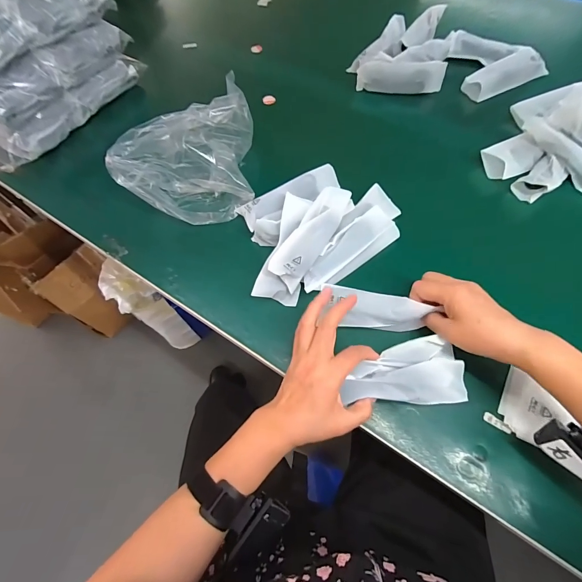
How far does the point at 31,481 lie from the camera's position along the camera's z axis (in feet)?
3.488

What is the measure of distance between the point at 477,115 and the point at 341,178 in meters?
0.271

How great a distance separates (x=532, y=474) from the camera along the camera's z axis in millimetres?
337

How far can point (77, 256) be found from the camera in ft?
3.281

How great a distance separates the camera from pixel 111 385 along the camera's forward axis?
125.6cm

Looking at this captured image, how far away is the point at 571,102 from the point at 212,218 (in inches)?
21.61

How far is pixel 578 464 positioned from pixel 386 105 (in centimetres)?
63.9

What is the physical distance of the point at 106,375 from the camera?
123.4 centimetres

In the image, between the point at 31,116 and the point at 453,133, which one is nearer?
the point at 31,116

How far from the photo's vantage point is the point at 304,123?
66.5cm

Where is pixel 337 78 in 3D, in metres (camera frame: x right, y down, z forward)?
(0.091, -0.420, 0.642)

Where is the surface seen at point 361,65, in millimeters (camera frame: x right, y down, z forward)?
(130, -413, 596)

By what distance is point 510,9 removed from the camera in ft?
2.458

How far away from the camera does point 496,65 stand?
1.876ft

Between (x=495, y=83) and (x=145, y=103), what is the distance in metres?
0.666

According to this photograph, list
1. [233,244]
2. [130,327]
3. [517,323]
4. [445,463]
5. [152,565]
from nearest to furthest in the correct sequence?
[152,565] → [517,323] → [445,463] → [233,244] → [130,327]

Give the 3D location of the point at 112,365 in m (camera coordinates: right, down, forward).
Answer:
(-0.685, 0.286, 1.250)

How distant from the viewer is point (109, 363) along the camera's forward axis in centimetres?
123.5

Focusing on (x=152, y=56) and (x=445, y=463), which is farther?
(x=152, y=56)

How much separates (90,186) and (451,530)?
72.5cm

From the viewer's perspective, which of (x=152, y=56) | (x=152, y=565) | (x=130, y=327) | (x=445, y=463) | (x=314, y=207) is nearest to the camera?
(x=152, y=565)

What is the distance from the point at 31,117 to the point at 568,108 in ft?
2.698

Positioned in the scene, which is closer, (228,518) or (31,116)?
(228,518)
